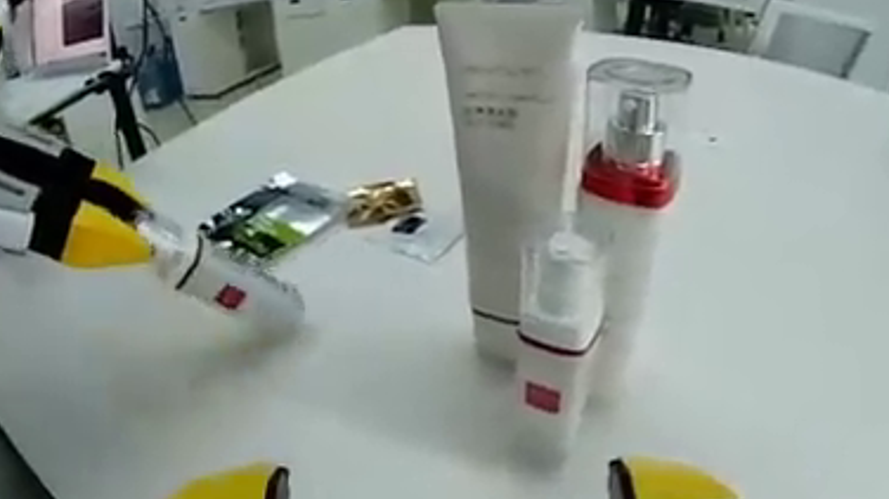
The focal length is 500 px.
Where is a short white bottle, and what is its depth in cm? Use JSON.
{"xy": [563, 261], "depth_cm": 16.3}
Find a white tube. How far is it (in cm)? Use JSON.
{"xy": [507, 53], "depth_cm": 18.9}
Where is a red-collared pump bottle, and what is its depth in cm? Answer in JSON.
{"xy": [632, 166], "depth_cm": 18.3}
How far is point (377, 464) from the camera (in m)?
0.23
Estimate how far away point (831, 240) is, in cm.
35.0
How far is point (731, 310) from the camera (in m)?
0.30
